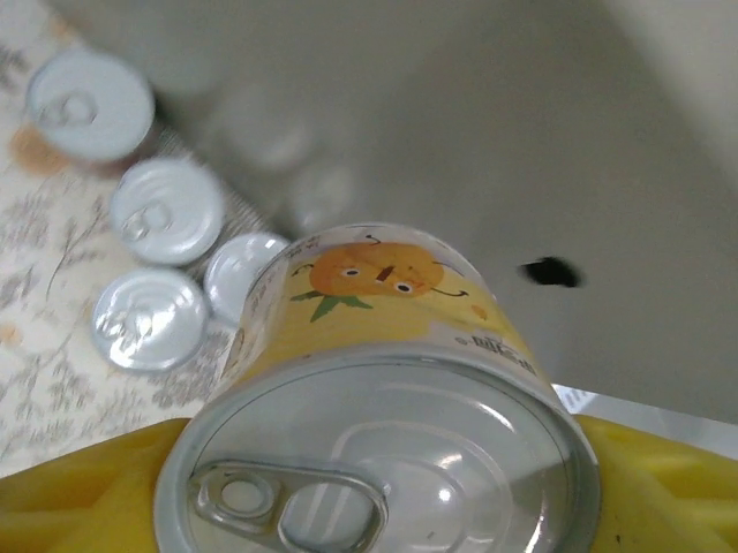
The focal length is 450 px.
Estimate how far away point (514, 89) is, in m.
0.10
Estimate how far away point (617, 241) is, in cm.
11.8
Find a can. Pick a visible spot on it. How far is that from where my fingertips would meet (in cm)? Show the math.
Where the fingertips would meet: pixel (381, 441), depth ≈ 9.4 cm
Can: pixel (88, 100), depth ≈ 30.1 cm
Forward = object depth − fingertip depth = 30.1 − 9.4 = 20.7 cm
Right of the fingertips ≈ -19.5 cm
Down from the fingertips ≈ -15.4 cm
Distance = √(forward² + right² + down²) = √(20.7² + (-19.5)² + (-15.4)²) = 32.3 cm
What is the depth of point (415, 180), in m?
0.16
